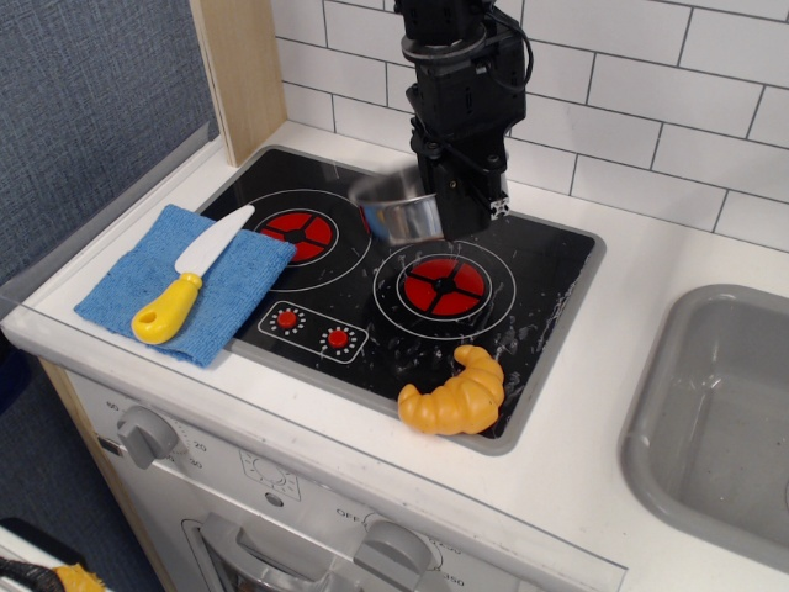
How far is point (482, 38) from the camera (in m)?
0.34
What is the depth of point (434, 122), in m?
0.37
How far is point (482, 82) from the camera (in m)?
0.36
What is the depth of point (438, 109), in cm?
35.9
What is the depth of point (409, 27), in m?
0.34
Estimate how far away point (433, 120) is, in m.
0.37
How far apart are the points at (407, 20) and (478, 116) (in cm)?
5.8
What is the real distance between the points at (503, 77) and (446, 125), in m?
0.04
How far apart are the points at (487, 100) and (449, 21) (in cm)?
4.6
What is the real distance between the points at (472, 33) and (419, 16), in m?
0.03
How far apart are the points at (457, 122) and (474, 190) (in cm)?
3.4
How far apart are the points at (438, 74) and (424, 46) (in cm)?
1.4
